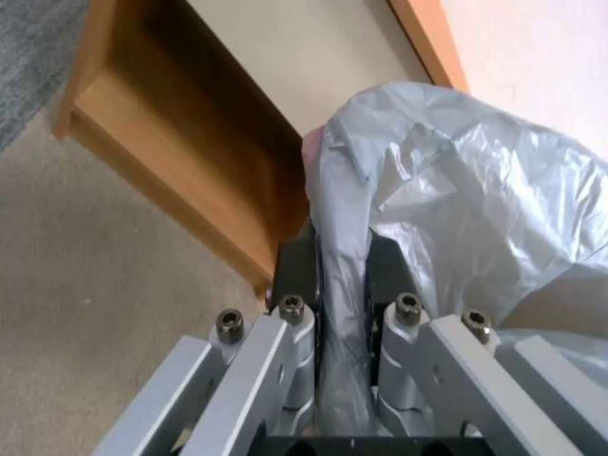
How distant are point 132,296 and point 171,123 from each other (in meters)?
0.216

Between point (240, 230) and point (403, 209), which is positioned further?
point (240, 230)

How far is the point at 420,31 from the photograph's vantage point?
0.275 meters

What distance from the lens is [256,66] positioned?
0.337 metres

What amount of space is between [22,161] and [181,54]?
0.284m

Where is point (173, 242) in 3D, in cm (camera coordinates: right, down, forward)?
(-22.0, 1.8, 51.8)

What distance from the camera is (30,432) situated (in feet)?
1.084

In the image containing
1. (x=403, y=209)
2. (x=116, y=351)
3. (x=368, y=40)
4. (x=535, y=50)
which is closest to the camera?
(x=403, y=209)

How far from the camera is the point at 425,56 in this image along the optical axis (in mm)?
288

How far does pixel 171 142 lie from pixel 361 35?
34.0 centimetres

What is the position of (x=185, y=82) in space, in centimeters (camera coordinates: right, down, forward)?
(-21.7, -19.9, 55.9)

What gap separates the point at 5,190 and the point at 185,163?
22.2 cm

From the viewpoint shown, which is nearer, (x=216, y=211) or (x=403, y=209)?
(x=403, y=209)

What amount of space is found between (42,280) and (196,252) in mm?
214

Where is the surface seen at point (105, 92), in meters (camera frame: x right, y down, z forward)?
(-0.286, -0.147, 0.440)

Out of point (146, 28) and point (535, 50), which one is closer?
point (146, 28)

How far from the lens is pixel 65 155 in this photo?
439 millimetres

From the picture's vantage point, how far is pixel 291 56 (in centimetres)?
32.4

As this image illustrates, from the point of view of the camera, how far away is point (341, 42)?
306 millimetres

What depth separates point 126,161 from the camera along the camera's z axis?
46.5 centimetres

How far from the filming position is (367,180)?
133mm

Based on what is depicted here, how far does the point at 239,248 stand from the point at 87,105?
0.868ft

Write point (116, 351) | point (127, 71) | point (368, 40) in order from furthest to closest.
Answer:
point (127, 71)
point (116, 351)
point (368, 40)
